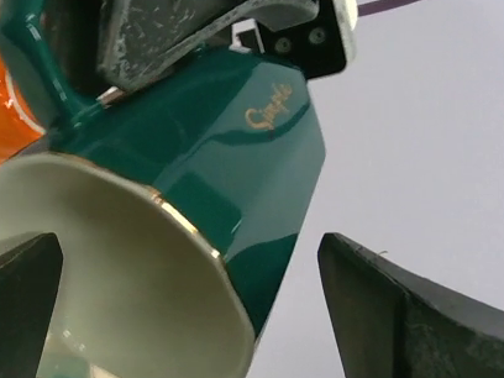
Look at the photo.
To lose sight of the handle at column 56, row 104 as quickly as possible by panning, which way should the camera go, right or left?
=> right
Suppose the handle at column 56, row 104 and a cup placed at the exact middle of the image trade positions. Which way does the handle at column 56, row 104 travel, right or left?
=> right
